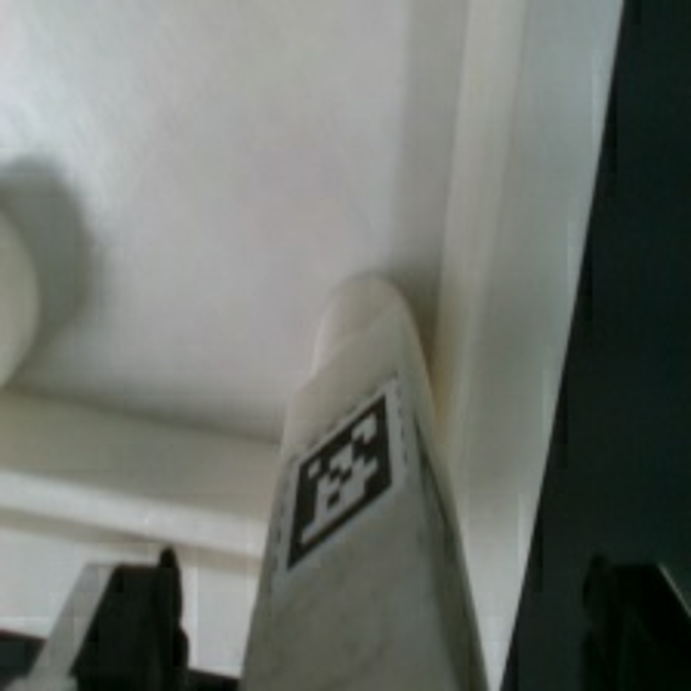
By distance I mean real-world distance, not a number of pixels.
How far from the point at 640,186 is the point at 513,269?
0.05 m

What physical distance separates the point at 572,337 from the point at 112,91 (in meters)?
0.14

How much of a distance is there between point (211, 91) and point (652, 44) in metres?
0.12

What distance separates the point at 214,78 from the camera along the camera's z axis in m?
0.13

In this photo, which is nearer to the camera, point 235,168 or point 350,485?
point 350,485

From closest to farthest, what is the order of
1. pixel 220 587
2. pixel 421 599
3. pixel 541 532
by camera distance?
pixel 421 599
pixel 220 587
pixel 541 532

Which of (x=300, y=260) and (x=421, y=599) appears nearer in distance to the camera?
(x=421, y=599)

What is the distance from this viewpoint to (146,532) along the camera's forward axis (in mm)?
130

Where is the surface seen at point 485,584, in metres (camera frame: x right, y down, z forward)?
(0.037, 0.038, 0.135)

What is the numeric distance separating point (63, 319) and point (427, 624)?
129 mm

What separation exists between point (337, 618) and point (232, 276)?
0.09 m

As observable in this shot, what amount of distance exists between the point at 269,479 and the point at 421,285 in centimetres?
5.5

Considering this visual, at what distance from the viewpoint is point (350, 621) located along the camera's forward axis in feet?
0.21

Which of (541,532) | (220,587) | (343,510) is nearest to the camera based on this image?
(343,510)

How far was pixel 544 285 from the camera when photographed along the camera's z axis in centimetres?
11.6

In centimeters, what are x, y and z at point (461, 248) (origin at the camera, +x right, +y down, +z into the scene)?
(2.8, -1.3, 12.4)

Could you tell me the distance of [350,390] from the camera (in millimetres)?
105

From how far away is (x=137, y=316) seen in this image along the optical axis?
145 mm

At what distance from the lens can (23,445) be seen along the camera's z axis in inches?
5.30

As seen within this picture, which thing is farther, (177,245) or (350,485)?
(177,245)

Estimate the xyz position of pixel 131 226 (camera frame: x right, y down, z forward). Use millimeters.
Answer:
(-63, -18, 139)

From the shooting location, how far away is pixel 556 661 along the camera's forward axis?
0.575ft

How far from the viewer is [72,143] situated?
0.14 m
